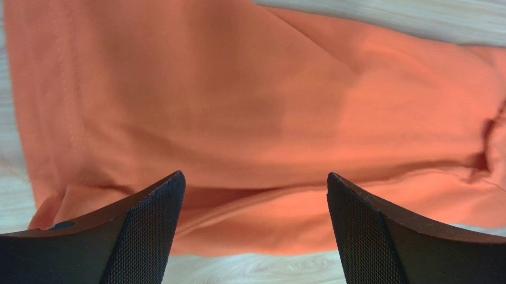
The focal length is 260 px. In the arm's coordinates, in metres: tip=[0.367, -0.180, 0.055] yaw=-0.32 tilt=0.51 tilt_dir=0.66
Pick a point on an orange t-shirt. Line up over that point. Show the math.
Orange t-shirt: pixel (250, 106)
Spot straight below the gripper: (238, 145)
Error right in the picture ≈ 0.008 m
Error up in the picture ≈ 0.029 m
Picture right, in the arm's axes = (cos(yaw), sin(yaw)) = (cos(-0.32), sin(-0.32)) = (0.949, -0.315)
Picture up, in the arm's axes = (-sin(yaw), cos(yaw)) = (0.315, 0.949)
Move = error right × picture right + error up × picture up = 0.008 × (0.949, -0.315) + 0.029 × (0.315, 0.949) = (0.017, 0.025) m
New position = tip + move = (0.367, -0.180) + (0.017, 0.025) = (0.384, -0.155) m
Distance to move = √(0.017² + 0.025²) = 0.030 m
Lined up before the move (within 0.02 m)? 0.030 ≥ 0.02, so no
